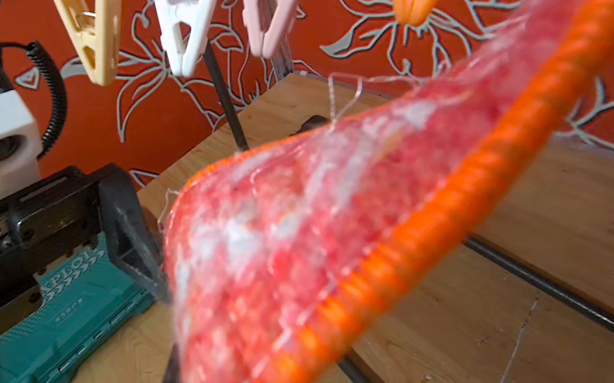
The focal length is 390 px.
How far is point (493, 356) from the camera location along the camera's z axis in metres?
0.426

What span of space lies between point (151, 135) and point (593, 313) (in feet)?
2.158

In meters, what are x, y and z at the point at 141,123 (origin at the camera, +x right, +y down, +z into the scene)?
(-0.323, -0.123, 0.711)

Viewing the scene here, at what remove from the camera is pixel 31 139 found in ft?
0.603

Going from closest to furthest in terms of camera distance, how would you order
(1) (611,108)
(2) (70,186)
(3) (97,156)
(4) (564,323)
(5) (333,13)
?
(2) (70,186) → (4) (564,323) → (1) (611,108) → (3) (97,156) → (5) (333,13)

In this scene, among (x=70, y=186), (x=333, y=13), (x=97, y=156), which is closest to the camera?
(x=70, y=186)

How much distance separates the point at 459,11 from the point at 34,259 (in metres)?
0.596

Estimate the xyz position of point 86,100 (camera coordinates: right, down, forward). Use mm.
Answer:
(-391, -149, 617)

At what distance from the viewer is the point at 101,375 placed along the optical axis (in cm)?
46.0

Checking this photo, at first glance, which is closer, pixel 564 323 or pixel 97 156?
pixel 564 323

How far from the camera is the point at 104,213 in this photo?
237 mm

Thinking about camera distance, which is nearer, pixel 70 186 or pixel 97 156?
pixel 70 186

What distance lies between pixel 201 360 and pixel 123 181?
19.4 centimetres

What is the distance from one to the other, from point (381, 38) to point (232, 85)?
0.321m

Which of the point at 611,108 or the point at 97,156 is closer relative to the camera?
the point at 611,108

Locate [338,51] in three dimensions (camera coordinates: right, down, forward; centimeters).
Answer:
(5.7, -25.7, 78.2)

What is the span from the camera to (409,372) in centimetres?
42.5

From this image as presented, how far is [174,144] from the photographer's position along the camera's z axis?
0.785 metres

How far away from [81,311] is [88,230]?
0.297 m

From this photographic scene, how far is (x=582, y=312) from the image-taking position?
44.1cm

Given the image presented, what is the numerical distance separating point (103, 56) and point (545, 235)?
481 millimetres

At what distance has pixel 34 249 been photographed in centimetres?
20.3

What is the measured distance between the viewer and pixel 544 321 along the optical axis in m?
0.440
